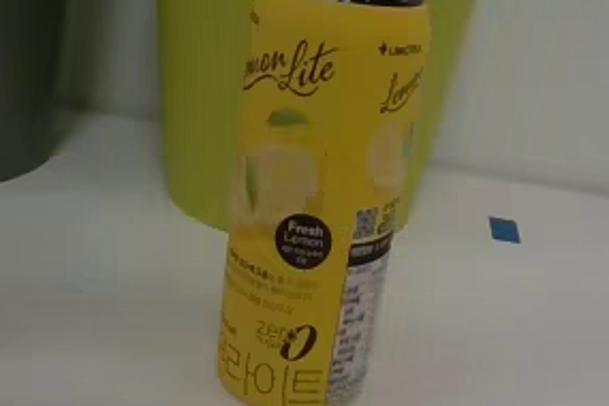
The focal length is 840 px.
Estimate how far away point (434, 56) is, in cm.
45.7
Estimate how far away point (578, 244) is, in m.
0.560
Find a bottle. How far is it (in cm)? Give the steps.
Pixel: (334, 67)
Opposite edges: (240, 117), (409, 144)
Size in the image = sqrt((409 - 240)^2 + (144 - 117)^2) = 171 px
True size: about 5.9 cm
Distance = focal length * true size / size in the image = 840 * 5.9 / 171 = 29.0 cm
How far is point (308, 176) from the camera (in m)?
0.286
